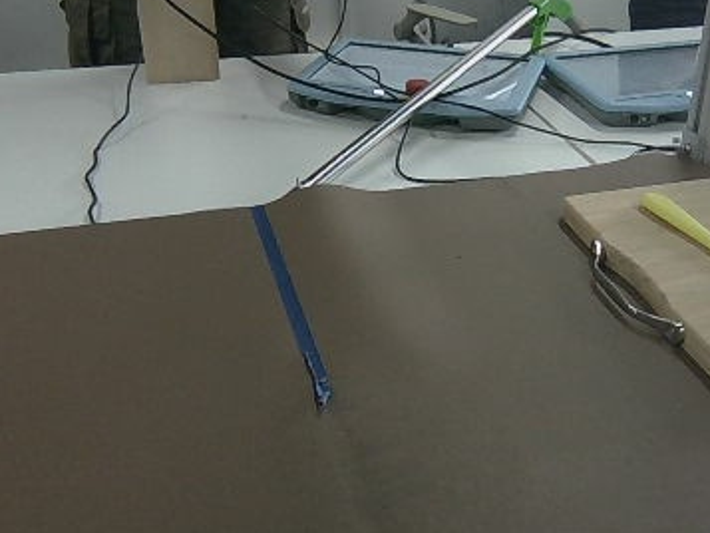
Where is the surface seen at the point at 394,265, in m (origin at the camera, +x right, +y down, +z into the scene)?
(0.027, -0.001, 0.621)

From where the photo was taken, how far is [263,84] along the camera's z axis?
125.4cm

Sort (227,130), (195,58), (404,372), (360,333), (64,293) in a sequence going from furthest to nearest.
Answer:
(195,58) → (227,130) → (64,293) → (360,333) → (404,372)

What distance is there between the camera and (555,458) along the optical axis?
0.452m

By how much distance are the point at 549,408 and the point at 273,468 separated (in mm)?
147

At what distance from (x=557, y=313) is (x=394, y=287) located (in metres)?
0.106

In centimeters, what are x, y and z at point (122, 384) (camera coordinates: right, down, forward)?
(-12.4, 6.4, 51.7)

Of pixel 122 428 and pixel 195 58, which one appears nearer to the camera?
pixel 122 428

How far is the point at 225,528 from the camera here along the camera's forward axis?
0.423 metres

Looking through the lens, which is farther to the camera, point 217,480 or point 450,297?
point 450,297

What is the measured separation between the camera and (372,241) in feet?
2.129

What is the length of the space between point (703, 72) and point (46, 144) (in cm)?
72.1

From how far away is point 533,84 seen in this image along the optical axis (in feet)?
3.835

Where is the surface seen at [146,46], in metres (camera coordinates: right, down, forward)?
(-0.266, -0.283, 1.228)

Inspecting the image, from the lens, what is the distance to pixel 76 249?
0.648 meters

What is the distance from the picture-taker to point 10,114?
116.3 cm

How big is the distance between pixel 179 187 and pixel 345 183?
0.555 ft

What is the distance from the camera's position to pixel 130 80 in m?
1.272

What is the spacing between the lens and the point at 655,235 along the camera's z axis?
616 mm

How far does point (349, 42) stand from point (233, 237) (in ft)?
2.349

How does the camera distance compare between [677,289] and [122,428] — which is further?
[677,289]

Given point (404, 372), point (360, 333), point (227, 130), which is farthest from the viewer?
point (227, 130)

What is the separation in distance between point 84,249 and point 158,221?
2.20 inches
